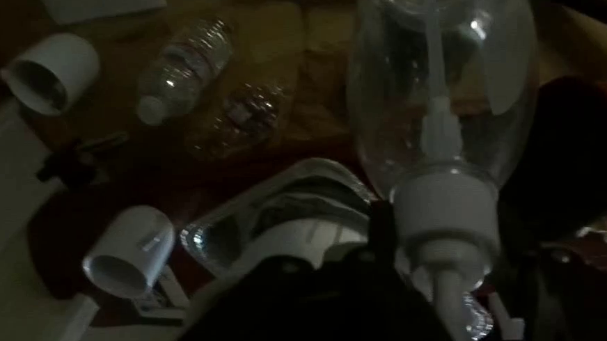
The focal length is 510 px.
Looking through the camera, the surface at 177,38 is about 617 mm away.
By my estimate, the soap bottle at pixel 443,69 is 162 mm from the camera.
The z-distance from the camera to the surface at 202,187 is 669 mm.
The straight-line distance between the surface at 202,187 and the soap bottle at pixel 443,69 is 539 mm.
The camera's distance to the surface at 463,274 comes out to 136 mm.
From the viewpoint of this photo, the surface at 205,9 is 679 mm away.
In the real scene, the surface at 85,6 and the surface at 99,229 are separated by 306 mm, point to point.
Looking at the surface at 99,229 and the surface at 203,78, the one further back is the surface at 99,229.
